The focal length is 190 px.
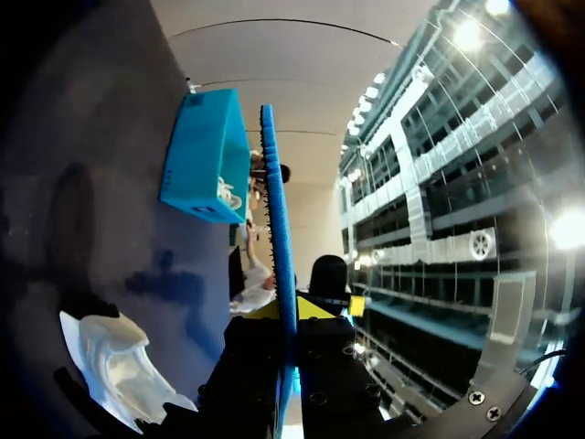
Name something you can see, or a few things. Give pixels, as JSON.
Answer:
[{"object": "insole", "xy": [277, 229]}]

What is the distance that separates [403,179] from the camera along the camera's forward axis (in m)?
5.32

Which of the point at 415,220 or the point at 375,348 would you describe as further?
the point at 375,348

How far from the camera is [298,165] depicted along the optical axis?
2.59 metres

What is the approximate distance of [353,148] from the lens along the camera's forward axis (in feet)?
25.36

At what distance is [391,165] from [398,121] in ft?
5.62

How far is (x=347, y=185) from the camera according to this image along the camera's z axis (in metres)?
8.21

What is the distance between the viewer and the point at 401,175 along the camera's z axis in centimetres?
538.5

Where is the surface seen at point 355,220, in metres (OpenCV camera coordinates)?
(2.629, -0.132, 7.623)

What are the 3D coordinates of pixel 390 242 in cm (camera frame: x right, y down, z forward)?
(371.8, 69.7, 650.5)

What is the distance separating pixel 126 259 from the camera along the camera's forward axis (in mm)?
233

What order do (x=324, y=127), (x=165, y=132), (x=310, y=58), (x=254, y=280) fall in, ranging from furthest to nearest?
(x=324, y=127)
(x=254, y=280)
(x=310, y=58)
(x=165, y=132)

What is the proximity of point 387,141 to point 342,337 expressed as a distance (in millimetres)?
7868

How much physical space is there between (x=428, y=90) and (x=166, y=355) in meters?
7.73

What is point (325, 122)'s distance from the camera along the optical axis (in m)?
2.09

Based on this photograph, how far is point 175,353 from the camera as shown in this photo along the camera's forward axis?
340mm

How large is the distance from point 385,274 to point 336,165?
5.92 metres

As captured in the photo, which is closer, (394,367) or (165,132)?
(165,132)
